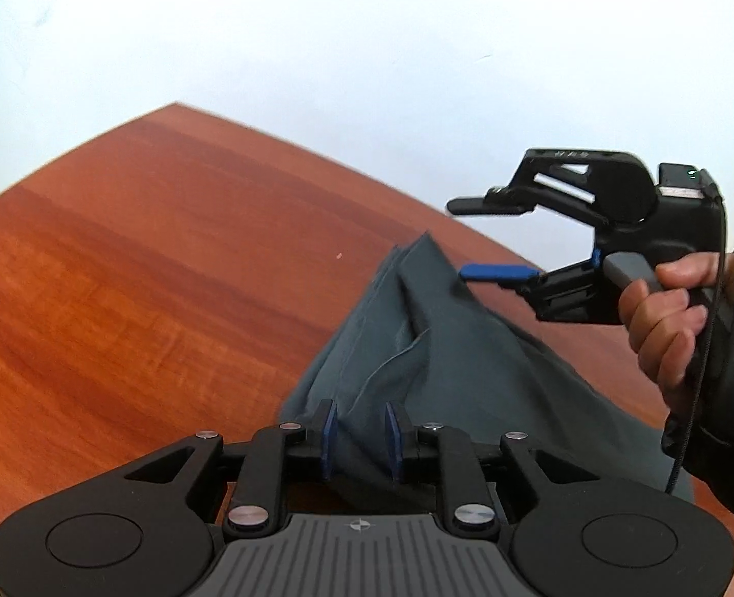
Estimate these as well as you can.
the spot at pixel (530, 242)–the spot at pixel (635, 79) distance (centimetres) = 35.4
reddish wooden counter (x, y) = (125, 285)
